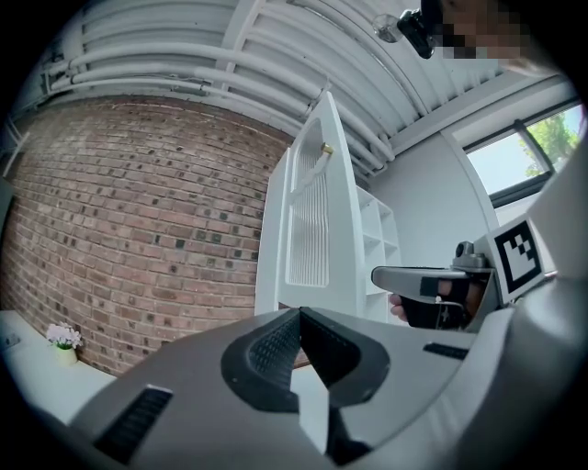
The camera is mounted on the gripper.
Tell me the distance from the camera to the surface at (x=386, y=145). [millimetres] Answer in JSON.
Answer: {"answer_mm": 1191}
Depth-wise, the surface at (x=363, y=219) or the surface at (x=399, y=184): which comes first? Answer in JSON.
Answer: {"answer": "surface at (x=363, y=219)"}
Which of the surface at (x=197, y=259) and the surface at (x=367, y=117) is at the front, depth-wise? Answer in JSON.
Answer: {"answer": "surface at (x=197, y=259)"}
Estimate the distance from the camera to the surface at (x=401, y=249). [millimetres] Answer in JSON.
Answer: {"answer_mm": 1173}
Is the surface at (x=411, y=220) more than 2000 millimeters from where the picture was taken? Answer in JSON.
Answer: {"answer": false}
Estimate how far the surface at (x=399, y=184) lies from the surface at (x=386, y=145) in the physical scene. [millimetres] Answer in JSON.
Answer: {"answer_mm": 456}
